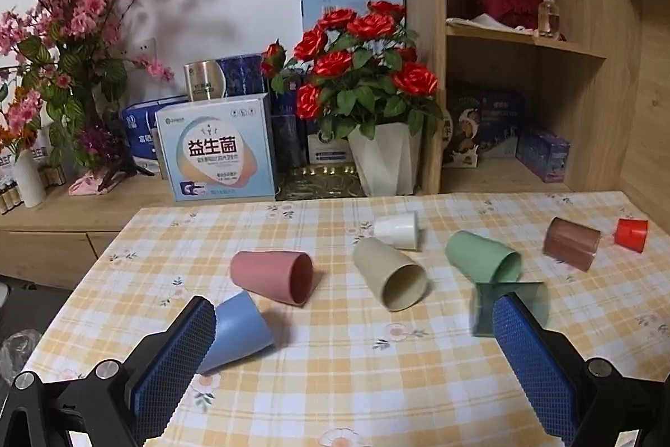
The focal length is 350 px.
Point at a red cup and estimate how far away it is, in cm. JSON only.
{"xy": [281, 276], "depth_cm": 41.7}
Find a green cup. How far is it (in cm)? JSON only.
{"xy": [486, 261], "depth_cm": 43.0}
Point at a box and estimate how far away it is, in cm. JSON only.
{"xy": [219, 142], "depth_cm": 74.2}
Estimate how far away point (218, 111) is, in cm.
71.1
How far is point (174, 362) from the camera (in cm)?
8.0
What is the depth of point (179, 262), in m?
0.54
